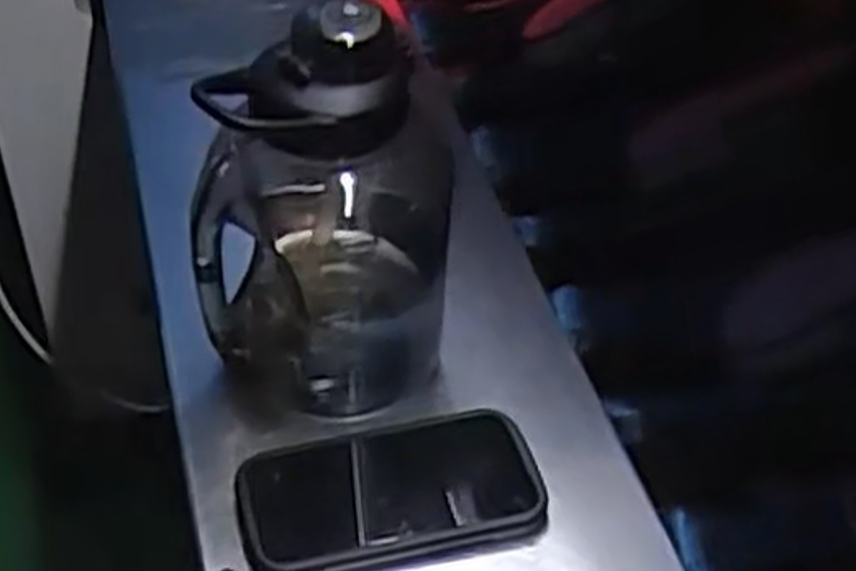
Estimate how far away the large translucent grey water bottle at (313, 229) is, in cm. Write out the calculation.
Endpoints: (333, 0), (333, 419)
Physical span: about 21.9 cm
Span in pixels = 419 - 0 = 419 px
Focal length: about 1200 px
Depth = focal length * physical span / span in pixels = 1200 * 21.9 / 419 = 62.7 cm
